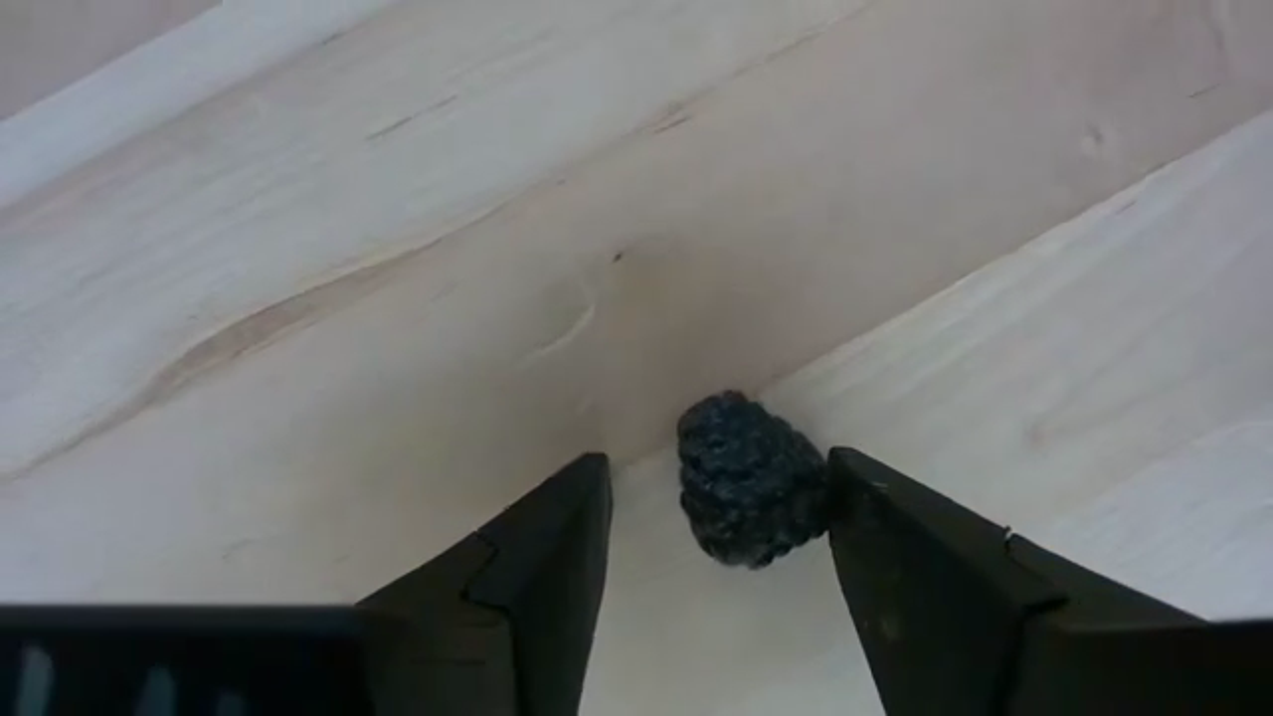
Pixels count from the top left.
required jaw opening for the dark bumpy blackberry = 2.2 centimeters
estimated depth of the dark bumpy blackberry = 8.9 centimeters
